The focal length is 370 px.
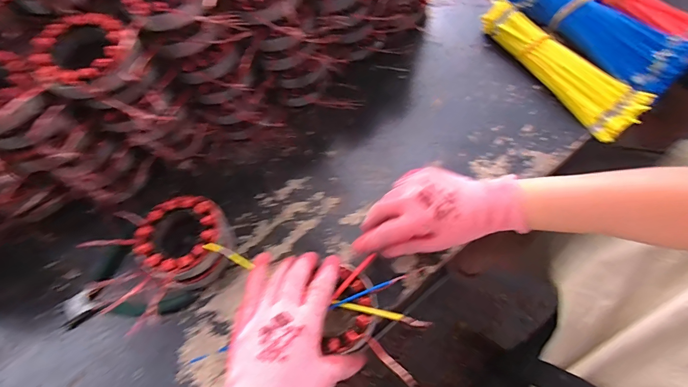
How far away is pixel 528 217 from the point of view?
349 mm

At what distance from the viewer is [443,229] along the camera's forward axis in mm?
343

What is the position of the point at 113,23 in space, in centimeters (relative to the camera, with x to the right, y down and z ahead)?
(-21.9, -16.2, 35.0)

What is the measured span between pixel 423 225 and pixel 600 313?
0.900 ft

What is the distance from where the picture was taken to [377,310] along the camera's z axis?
0.351 m

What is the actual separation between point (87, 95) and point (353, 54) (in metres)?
0.326

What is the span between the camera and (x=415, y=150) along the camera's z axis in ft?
1.527

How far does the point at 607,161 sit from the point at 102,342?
1189 mm

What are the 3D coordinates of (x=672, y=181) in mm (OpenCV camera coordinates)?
(281, -10, 315)

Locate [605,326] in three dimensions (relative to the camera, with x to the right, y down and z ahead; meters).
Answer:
(0.307, 0.156, 0.431)

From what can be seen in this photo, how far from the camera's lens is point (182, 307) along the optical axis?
15.53 inches

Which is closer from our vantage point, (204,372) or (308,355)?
(308,355)

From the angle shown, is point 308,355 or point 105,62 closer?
point 308,355

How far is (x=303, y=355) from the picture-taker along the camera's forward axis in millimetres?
295

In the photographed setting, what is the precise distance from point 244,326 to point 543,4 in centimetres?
55.8

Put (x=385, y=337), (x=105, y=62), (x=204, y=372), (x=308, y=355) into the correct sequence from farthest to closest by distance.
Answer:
(x=385, y=337), (x=204, y=372), (x=105, y=62), (x=308, y=355)

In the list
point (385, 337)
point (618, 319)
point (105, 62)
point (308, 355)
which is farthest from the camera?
point (385, 337)

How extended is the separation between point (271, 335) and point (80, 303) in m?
0.254

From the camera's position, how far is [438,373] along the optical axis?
852mm

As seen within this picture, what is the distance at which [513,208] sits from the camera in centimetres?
34.9

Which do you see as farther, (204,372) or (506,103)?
(506,103)

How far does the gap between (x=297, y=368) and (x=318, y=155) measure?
0.884ft

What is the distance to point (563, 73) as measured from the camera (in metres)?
0.466
